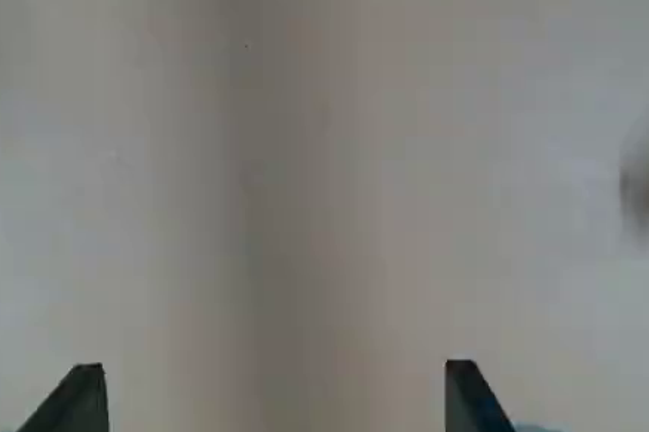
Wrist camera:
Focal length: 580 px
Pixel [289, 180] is 0.0 cm above the table.
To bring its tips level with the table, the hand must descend 38.4 cm.
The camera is 52.5 cm above the table.
